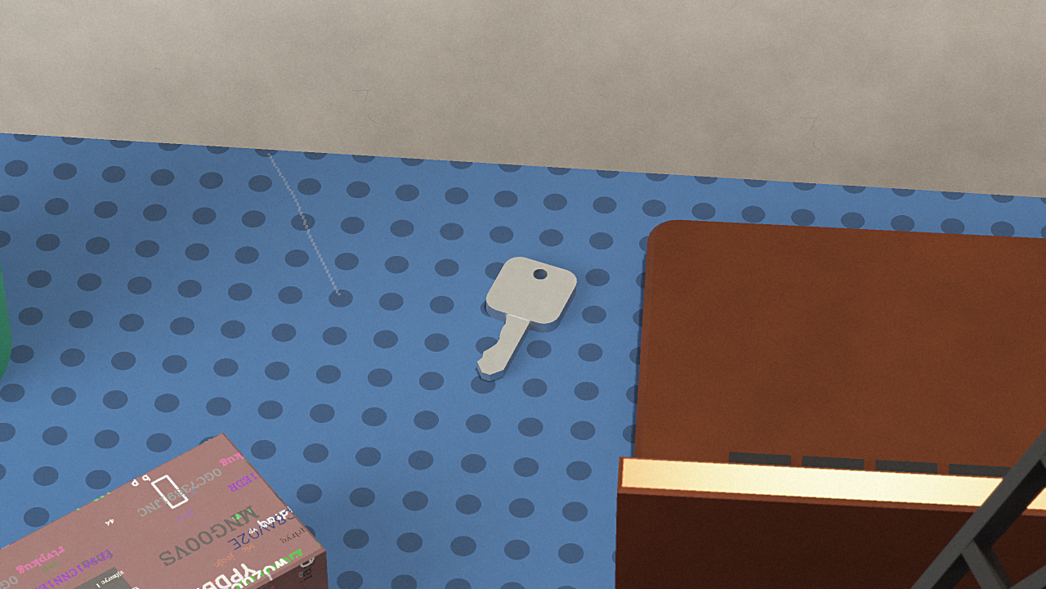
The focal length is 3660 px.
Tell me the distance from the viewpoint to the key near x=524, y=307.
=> Approximately 100.0 cm.
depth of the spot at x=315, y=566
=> Looks like 90.1 cm.
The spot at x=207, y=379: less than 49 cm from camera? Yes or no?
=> No
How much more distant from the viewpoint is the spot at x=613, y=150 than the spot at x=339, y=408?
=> The spot at x=613, y=150 is 25.7 cm farther back.
